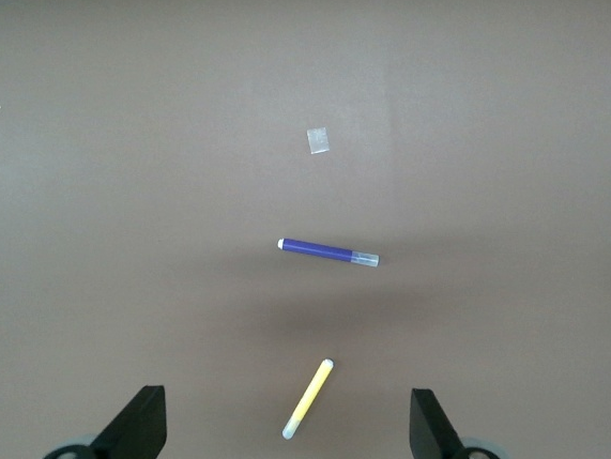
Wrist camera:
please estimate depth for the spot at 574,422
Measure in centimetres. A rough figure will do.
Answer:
55
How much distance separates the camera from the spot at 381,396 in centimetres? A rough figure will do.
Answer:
57
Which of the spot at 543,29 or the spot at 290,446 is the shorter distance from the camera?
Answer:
spot at 543,29
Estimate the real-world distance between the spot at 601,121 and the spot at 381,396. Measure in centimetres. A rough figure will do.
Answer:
45
